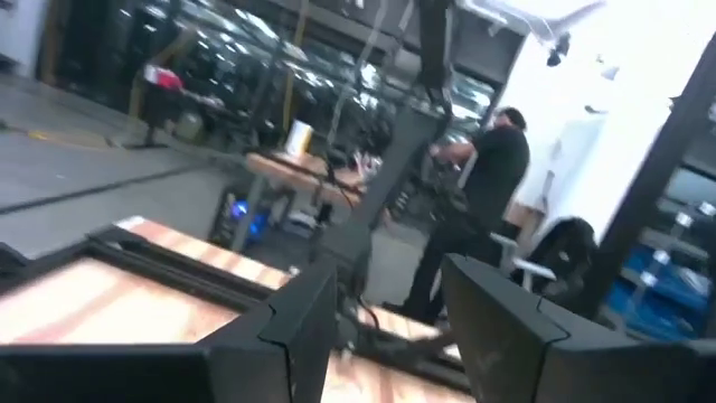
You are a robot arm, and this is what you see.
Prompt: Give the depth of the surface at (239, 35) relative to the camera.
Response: 4.22 metres

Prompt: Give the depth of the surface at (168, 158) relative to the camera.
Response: 3.91 metres

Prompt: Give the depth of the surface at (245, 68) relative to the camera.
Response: 4.26 metres

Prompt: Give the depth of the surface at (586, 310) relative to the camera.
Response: 0.53 metres

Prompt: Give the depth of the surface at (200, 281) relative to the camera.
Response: 0.56 metres

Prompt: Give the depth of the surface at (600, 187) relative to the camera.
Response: 3.94 metres

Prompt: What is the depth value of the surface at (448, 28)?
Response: 0.47 metres

